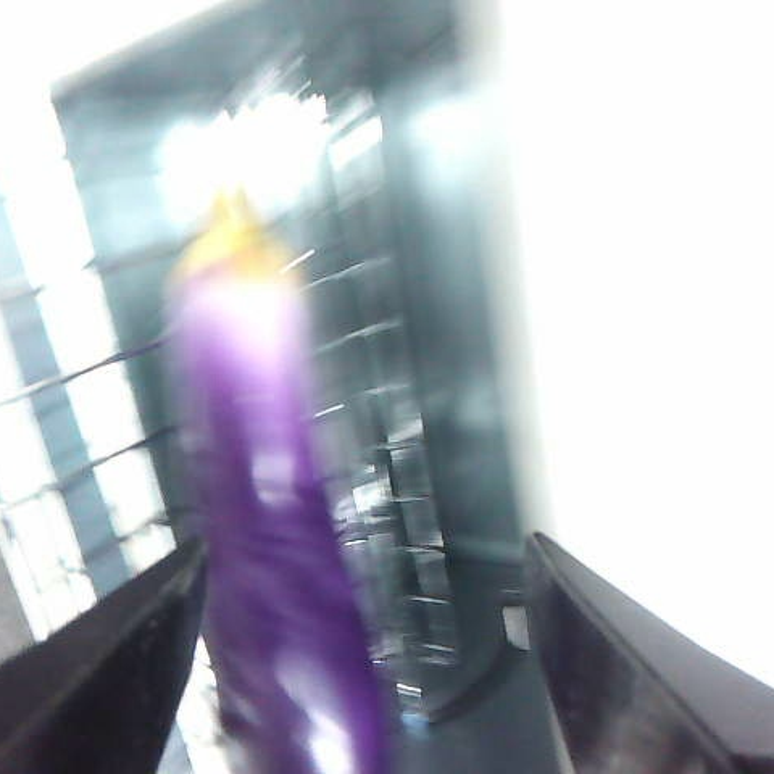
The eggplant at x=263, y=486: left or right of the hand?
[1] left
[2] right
1
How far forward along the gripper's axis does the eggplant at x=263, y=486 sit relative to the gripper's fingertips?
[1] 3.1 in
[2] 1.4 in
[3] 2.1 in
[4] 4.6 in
3
